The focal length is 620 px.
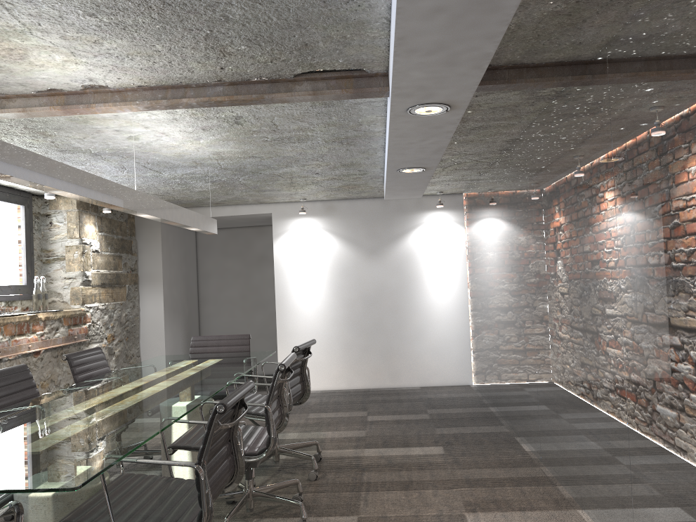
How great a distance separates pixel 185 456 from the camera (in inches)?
151

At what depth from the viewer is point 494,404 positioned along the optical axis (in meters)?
5.63

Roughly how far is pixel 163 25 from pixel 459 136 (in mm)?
2405

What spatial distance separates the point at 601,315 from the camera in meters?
2.78

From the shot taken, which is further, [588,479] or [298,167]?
[298,167]

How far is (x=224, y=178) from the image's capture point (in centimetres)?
539

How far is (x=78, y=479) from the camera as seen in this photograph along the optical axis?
171cm

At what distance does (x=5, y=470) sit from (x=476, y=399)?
491 cm

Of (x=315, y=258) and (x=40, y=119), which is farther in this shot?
(x=315, y=258)

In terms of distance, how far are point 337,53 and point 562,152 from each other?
139cm

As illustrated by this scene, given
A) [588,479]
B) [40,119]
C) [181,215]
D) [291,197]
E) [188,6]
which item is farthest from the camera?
[291,197]

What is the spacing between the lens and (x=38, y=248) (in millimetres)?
5773

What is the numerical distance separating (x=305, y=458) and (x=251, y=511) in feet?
2.40

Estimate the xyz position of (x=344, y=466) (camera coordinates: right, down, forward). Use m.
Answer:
(-0.02, 1.35, 4.09)

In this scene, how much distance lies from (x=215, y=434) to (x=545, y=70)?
6.84 ft

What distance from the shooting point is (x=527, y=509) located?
10.5ft

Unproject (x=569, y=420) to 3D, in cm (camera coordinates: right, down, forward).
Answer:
(119, 85, 333)

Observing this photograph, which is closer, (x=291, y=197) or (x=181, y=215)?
(x=181, y=215)

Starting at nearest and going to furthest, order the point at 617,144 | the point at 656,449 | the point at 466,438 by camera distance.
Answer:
the point at 656,449 → the point at 617,144 → the point at 466,438

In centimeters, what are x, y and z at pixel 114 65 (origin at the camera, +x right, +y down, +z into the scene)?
(-96, -81, 258)

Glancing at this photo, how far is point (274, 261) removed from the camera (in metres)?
7.10

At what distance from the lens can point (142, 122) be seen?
348 cm

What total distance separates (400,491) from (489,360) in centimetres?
244
